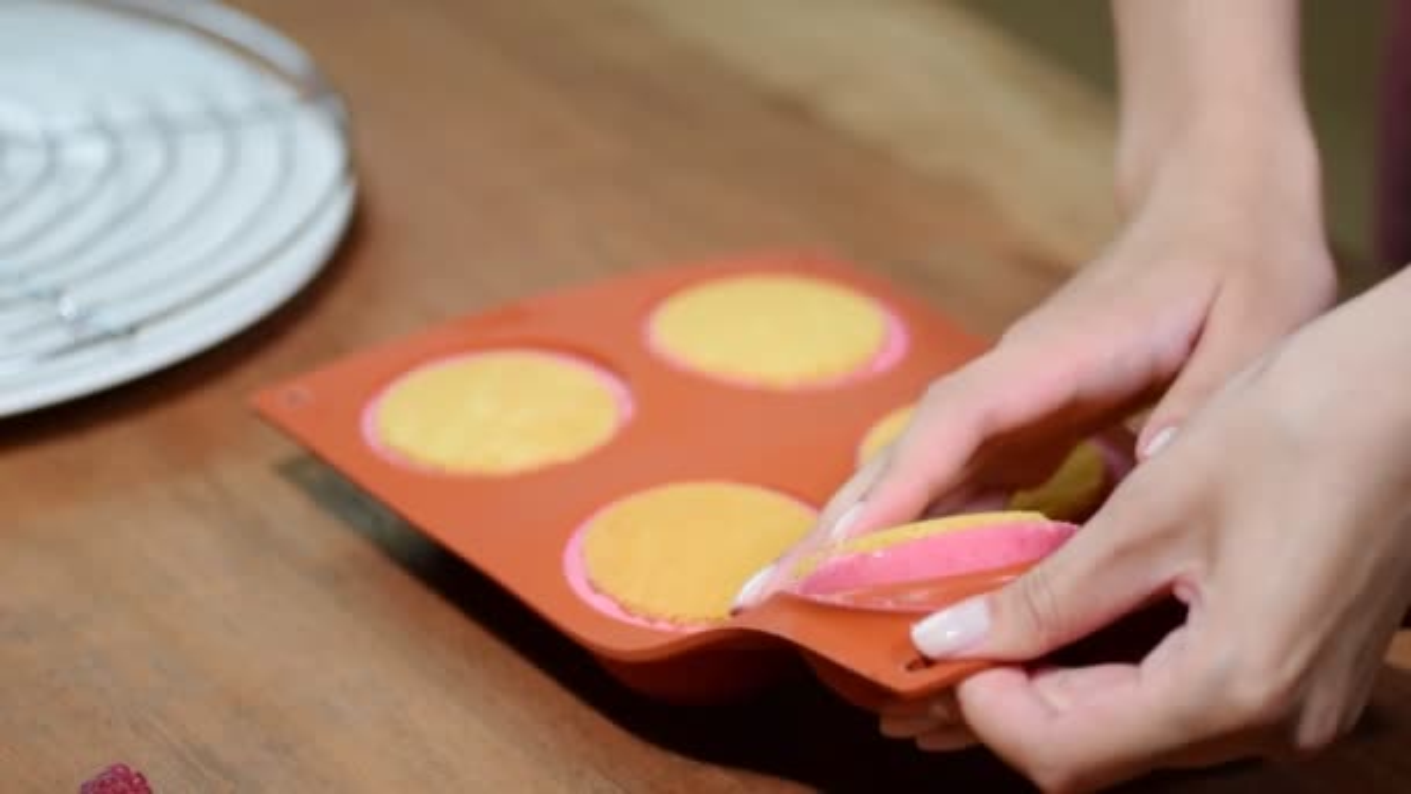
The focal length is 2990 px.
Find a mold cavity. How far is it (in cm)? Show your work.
Position in the image: (497, 412)
Edge pixels: (363, 426), (630, 400)
Apparent size = sqrt((630 - 363)**2 + (426 - 400)**2) = 268 px
Physical size ~ 7.5 cm
Depth = focal length * physical size / apparent size = 2990 * 7.5 / 268 = 83.7 cm
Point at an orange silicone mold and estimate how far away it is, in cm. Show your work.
Position in the image: (653, 458)
Edge pixels: (270, 388), (1015, 569)
Apparent size = sqrt((1015 - 270)**2 + (569 - 388)**2) = 767 px
Physical size ~ 20.7 cm
Depth = focal length * physical size / apparent size = 2990 * 20.7 / 767 = 80.7 cm
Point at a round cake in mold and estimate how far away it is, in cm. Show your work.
Position in the image: (931, 551)
Edge pixels: (794, 574), (1075, 528)
Apparent size = sqrt((1075 - 794)**2 + (574 - 528)**2) = 285 px
Physical size ~ 6.7 cm
Depth = focal length * physical size / apparent size = 2990 * 6.7 / 285 = 70.3 cm
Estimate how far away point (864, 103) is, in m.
1.102
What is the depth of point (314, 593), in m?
0.791
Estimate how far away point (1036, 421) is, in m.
0.756
